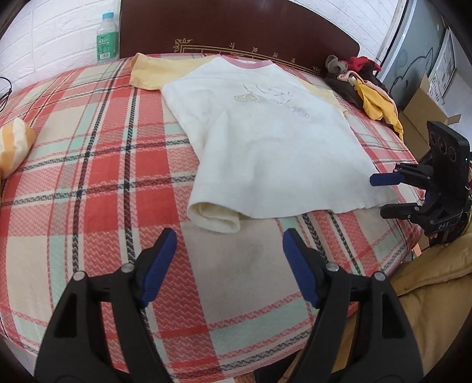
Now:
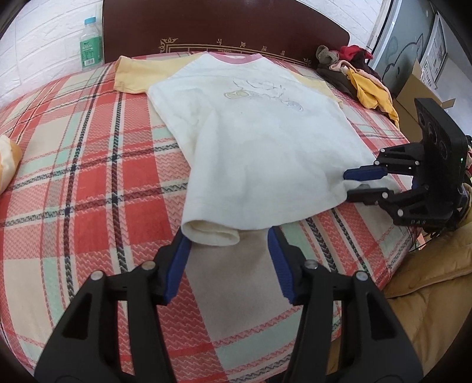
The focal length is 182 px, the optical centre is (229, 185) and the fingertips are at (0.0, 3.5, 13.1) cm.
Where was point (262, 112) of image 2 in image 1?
[269, 116]
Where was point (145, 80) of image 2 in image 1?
[160, 78]
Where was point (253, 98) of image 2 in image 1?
[261, 103]
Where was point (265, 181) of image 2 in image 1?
[267, 178]
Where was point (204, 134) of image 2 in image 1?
[214, 132]
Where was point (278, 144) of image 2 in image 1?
[282, 147]
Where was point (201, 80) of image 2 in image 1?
[213, 82]
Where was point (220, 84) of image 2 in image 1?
[231, 87]
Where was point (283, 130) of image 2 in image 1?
[288, 134]
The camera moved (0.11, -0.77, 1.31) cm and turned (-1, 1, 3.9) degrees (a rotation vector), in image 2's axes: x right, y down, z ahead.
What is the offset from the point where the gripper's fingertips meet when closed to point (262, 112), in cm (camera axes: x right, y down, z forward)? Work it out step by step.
Match in image 1: (269, 116)
Lens distortion: small
Without the rotation = (269, 116) rotated by (1, -1, -3.9) degrees = (261, 110)
Parallax in y = 110 - 112 = -2 px, too small to triangulate
Estimated depth ≈ 22.3 cm
Right of the camera ≈ 4.3 cm
Down from the camera ≈ -9.6 cm
Offset = (right, down, depth) - fingertips = (4.3, -9.6, 22.3) - (0.0, 3.5, 13.1) = (4.3, -13.1, 9.2) cm
Between the fingers? no
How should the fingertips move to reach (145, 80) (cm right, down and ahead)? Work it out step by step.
Match in image 1: (160, 78)
Lens distortion: too large to triangulate
Estimated depth ≈ 22.5 cm
Right of the camera ≈ -12.9 cm
Down from the camera ≈ -16.3 cm
Offset = (right, down, depth) - fingertips = (-12.9, -16.3, 22.5) - (0.0, 3.5, 13.1) = (-12.9, -19.8, 9.4) cm
Between the fingers? no
